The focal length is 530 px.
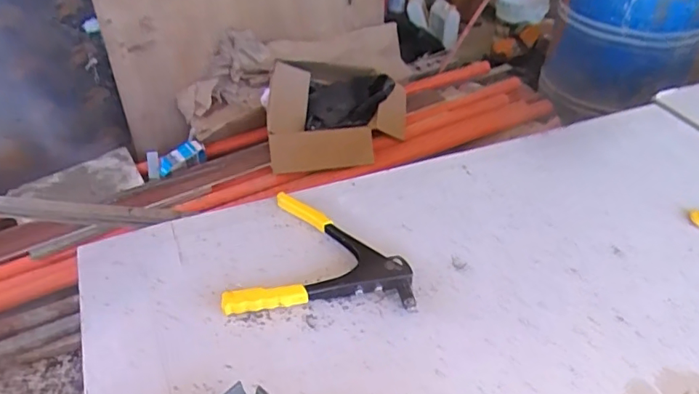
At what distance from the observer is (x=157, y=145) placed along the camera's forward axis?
2.187m

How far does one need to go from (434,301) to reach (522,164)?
0.345 meters

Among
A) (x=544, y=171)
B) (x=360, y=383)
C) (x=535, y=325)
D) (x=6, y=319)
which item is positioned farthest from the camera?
(x=6, y=319)

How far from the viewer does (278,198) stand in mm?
824

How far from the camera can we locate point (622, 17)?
6.232ft

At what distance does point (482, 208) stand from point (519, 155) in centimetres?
14.9

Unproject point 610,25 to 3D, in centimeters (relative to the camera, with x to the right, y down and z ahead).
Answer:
(96.5, -63.5, 196.2)

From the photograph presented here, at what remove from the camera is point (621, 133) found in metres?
0.960

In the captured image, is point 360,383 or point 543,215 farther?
point 543,215

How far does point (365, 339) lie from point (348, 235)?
0.163m

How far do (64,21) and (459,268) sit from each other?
1.462 meters

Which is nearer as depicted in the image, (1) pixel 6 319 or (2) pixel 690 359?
(2) pixel 690 359

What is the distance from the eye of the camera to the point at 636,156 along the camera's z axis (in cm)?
90.4

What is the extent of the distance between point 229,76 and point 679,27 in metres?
1.648

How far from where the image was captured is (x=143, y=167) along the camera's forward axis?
198.9cm

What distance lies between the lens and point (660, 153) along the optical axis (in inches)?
36.23

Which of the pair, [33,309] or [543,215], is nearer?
[543,215]

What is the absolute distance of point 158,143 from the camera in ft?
7.167

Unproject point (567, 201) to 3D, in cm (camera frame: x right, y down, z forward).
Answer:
(35.0, 0.8, 85.3)

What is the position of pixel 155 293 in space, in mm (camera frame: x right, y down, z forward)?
(-255, 127, 700)

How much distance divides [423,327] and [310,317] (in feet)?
0.469

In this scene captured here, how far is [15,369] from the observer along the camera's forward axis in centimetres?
151.9

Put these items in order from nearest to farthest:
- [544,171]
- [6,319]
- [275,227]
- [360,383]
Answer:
[360,383]
[275,227]
[544,171]
[6,319]
